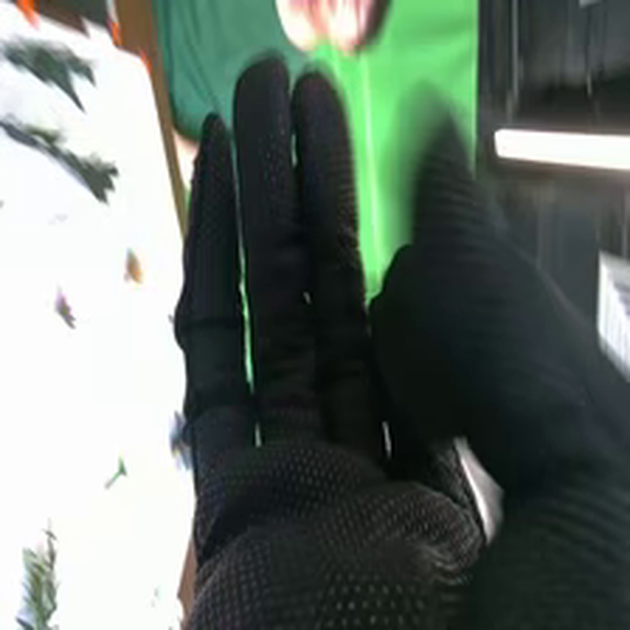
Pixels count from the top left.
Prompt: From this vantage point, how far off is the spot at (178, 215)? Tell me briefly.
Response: Maybe 1.4 ft.

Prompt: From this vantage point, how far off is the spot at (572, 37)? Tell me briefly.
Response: Maybe 7.3 ft.

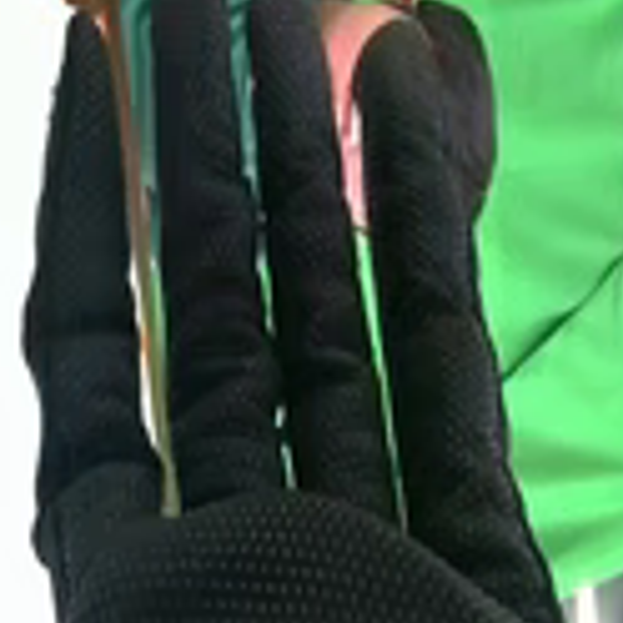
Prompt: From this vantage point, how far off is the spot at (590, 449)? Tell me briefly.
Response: Maybe 5.1 ft.

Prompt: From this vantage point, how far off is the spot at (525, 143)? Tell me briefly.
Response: Maybe 5.0 ft.

